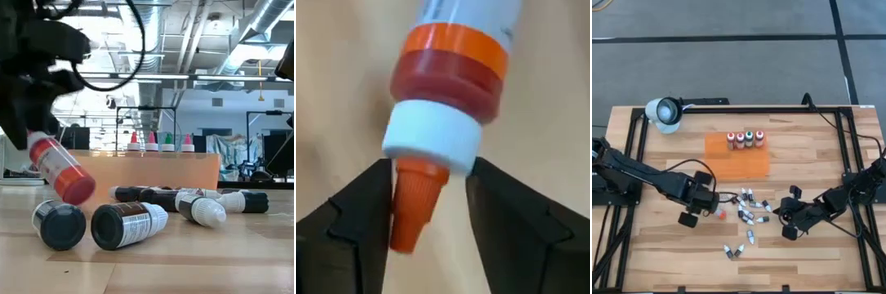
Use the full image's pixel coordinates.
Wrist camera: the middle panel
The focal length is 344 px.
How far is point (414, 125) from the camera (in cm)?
9.1
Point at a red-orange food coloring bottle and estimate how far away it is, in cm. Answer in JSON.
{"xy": [467, 18], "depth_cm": 9.6}
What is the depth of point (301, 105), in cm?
17.6
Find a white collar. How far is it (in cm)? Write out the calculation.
Pixel: (425, 143)
Edge pixels: (389, 123), (478, 145)
Apparent size = √((478 − 389)² + (145 − 123)²) = 92 px
True size ≈ 2.5 cm
Distance = focal length × true size / apparent size = 344 × 2.5 / 92 = 9.3 cm
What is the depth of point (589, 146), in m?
0.155
